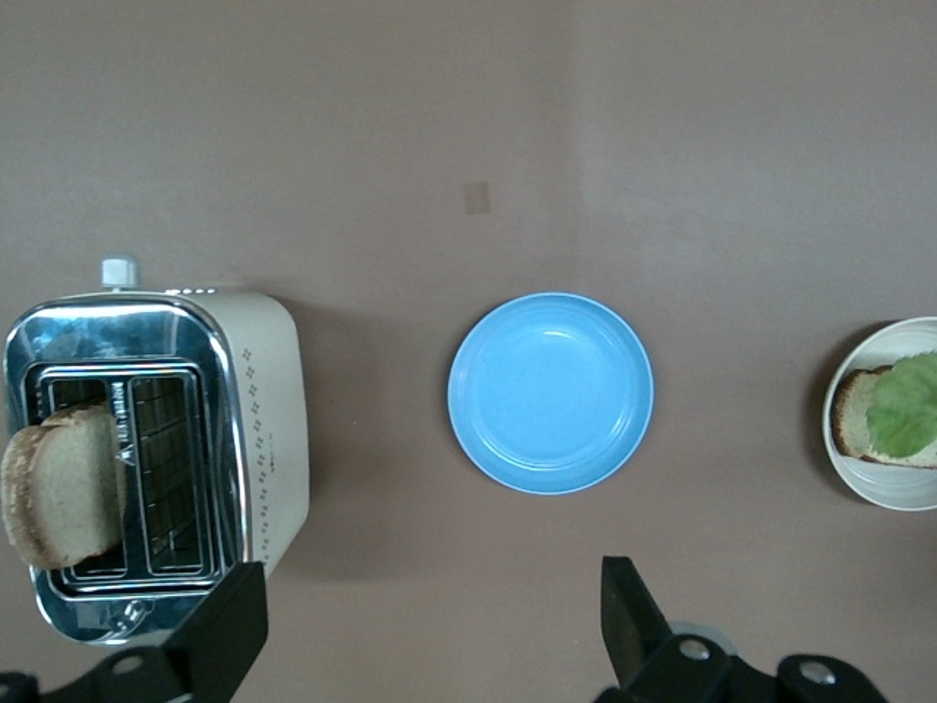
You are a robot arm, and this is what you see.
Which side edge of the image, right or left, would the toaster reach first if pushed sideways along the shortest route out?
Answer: Left.
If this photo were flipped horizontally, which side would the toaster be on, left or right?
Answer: Right.
